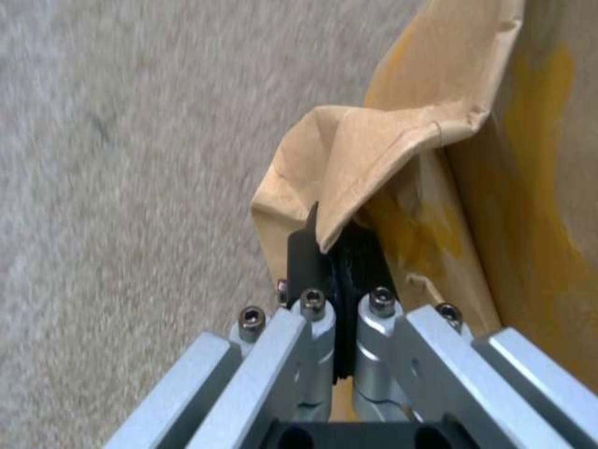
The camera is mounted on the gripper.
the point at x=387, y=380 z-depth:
9 cm
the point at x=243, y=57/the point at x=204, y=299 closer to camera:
The point at x=204, y=299
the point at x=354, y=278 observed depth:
10 cm
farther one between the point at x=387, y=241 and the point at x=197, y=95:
The point at x=197, y=95
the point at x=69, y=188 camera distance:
17 cm
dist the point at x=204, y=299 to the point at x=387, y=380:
10 cm
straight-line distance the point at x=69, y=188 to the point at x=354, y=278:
16 cm
